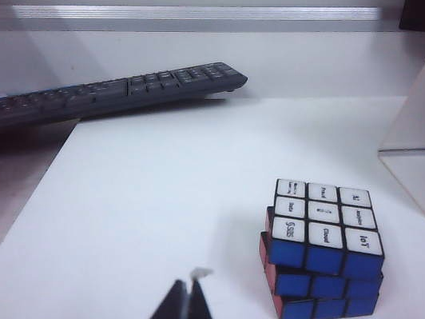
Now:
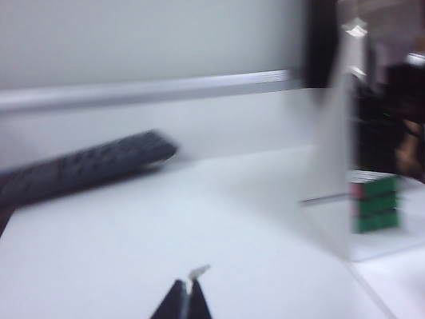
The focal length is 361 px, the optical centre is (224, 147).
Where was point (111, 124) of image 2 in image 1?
[179, 50]
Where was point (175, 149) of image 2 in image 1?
[246, 79]
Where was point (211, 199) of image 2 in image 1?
[278, 136]
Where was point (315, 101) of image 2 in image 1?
[409, 47]
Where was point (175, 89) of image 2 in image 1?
[250, 18]
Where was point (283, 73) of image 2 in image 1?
[374, 11]
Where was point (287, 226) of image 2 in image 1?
[363, 174]
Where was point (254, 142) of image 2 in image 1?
[328, 88]
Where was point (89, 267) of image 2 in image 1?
[149, 182]
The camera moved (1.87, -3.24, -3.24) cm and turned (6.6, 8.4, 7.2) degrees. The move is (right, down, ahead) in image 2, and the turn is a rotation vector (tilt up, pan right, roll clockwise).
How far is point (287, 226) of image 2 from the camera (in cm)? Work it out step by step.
Same point in image 1: (363, 174)
Lens distortion: small
With the camera's turn undone = (363, 174) rotated by (-6.6, -8.4, -7.2) degrees = (311, 200)
Disparity in y = 200 - 226 = -26 px
Pixels from centre = 200 - 147 = 53 px
Depth = (focal length * move down - pixels from centre * move ahead) / disparity = (361 * (-3.24) - 53 * (-3.24)) / (-26) = (-1169.64 - (-171.72)) / (-26) = -997.92 / (-26) = 38.4 cm
